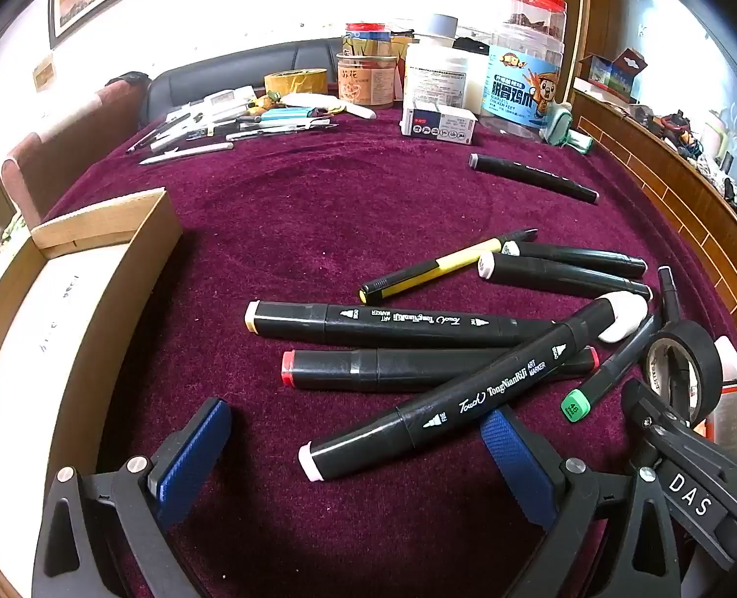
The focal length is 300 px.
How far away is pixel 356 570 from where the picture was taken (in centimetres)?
7.1

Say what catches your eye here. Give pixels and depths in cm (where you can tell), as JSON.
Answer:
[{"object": "red-capped marker", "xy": [410, 370], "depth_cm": 10.6}, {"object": "yellow-capped marker", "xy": [385, 323], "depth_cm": 11.9}, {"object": "open cardboard box", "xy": [92, 279]}, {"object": "black art marker", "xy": [459, 397], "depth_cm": 9.1}, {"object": "yellow pen", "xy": [439, 270], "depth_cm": 15.1}, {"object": "small carton", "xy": [439, 123], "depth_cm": 27.1}]

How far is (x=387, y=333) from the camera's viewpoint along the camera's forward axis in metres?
0.119

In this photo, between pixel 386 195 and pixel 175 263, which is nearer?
pixel 175 263

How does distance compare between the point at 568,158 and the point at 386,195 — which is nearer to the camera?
the point at 386,195

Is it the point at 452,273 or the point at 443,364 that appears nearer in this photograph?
the point at 443,364

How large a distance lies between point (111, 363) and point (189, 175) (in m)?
0.212

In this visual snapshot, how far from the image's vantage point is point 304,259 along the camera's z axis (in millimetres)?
163

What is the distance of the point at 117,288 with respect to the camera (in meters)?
0.107

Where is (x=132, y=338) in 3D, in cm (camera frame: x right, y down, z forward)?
(-12.6, 2.0, 12.4)

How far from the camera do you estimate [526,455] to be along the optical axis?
7.0cm

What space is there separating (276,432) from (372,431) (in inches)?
1.60

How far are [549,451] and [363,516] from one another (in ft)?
0.215

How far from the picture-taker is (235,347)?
0.126m

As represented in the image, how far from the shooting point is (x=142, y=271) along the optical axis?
13.0 centimetres

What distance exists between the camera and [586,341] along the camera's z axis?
0.100 metres

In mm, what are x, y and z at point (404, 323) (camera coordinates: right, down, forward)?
(15, 10, 120)

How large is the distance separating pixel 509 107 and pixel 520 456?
1.281 ft
